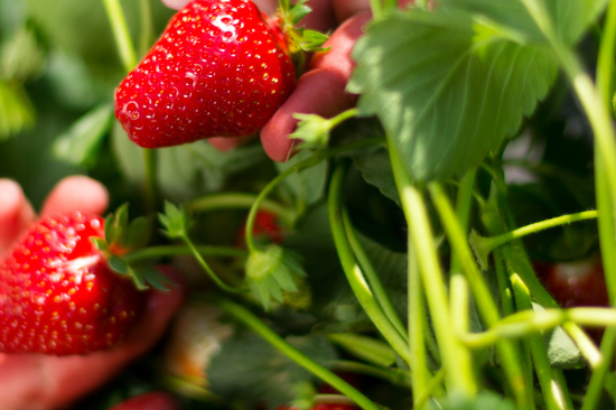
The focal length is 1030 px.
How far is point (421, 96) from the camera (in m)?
0.17
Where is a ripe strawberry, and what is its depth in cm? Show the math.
Pixel: (212, 73)
Edge pixels: (123, 126), (306, 10)
Apparent size = sqrt((306 - 123)^2 + (126 - 10)^2) = 217 px
Actual size ≈ 4.6 cm
Distance = focal length * actual size / apparent size = 1030 * 4.6 / 217 = 21.8 cm
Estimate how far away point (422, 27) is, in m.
0.17
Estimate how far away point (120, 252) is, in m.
0.25
